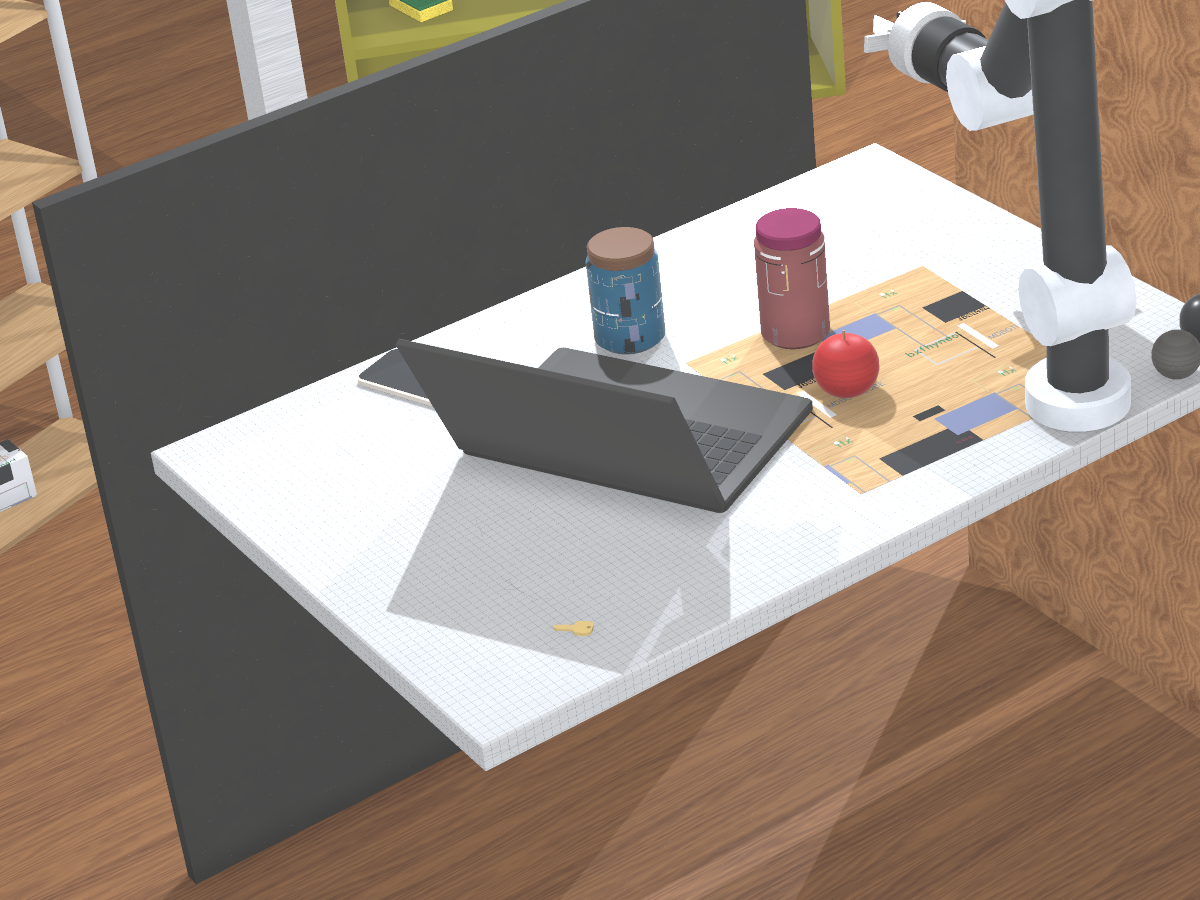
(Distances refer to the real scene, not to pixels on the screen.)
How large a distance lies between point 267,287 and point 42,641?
949mm

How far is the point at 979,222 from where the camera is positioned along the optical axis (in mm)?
3243

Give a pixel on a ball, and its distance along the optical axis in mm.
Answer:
(1176,354), 2902 mm

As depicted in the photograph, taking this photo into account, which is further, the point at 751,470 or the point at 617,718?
the point at 617,718

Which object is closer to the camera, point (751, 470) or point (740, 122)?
point (751, 470)

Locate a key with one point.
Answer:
(577, 628)

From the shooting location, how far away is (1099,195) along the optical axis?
9.096 feet

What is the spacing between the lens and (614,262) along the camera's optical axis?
301.6cm

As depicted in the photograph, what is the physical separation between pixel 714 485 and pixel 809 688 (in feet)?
3.117

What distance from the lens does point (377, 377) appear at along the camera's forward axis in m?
3.075

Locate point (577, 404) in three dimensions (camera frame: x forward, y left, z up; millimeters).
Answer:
(2742, 21, 43)

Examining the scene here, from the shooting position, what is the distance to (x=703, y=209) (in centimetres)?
349.9

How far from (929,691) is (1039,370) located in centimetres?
83.2

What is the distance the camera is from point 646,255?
9.926 feet

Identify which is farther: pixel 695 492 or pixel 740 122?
pixel 740 122

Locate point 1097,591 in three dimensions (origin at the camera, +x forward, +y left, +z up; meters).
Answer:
(3.636, -0.624, -0.177)

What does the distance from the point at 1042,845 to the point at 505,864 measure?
63.4cm

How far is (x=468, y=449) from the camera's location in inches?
115.53

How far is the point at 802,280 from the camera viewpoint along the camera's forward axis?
3.004 meters
